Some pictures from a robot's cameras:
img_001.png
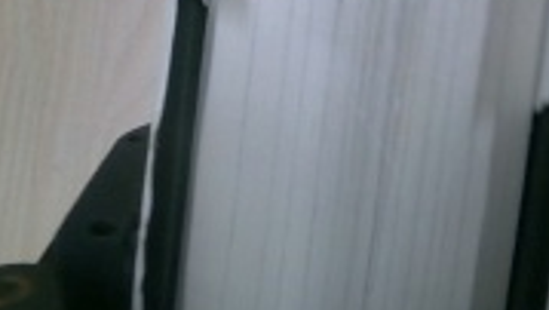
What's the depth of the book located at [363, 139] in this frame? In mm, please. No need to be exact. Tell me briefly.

Close to 64 millimeters.

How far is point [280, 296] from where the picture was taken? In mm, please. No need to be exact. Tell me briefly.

67 millimeters.

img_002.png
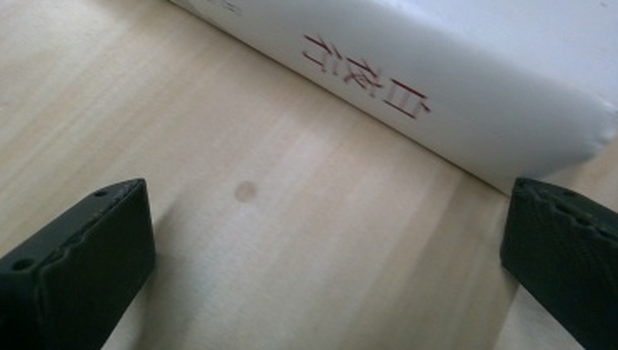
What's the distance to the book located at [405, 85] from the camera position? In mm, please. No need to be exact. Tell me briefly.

Close to 91 millimeters.

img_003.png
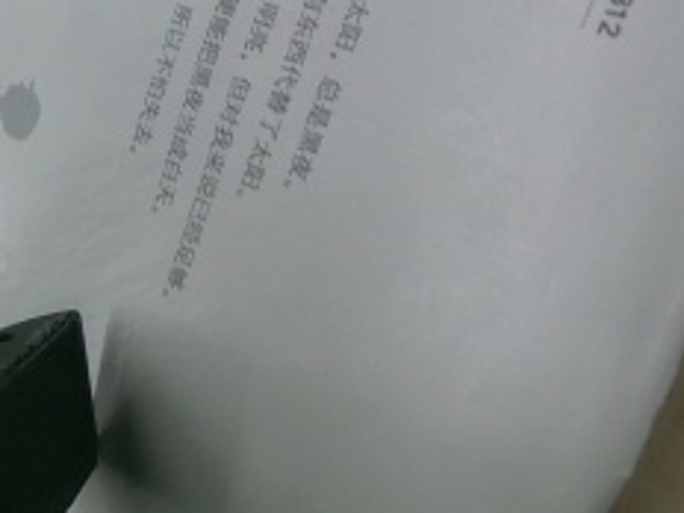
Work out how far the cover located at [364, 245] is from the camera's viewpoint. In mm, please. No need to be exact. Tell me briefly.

76 millimeters.

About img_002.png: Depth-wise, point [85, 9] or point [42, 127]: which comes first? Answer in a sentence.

That's point [42, 127].

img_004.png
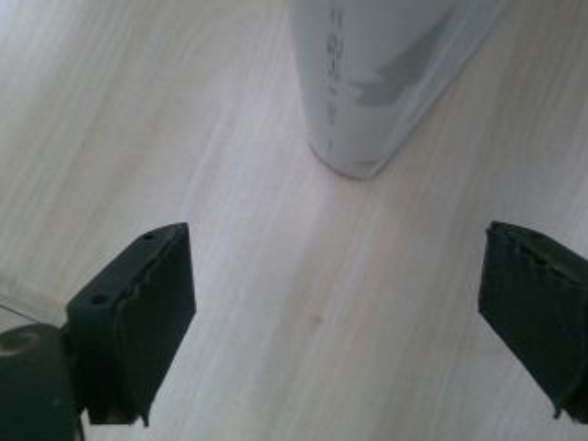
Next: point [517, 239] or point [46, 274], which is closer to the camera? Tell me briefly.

Point [517, 239], it seems.

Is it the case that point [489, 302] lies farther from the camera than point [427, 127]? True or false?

False.

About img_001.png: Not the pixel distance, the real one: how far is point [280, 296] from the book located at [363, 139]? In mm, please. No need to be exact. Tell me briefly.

Somewhere around 18 millimeters.

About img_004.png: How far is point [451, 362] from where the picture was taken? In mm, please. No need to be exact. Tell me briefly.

Looks like 177 millimeters.

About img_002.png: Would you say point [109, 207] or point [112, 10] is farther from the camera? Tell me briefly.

Probably point [112, 10].

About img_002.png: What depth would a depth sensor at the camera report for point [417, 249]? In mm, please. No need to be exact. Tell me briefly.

Roughly 99 millimeters.

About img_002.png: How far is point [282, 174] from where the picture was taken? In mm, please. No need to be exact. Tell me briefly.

About 106 millimeters.

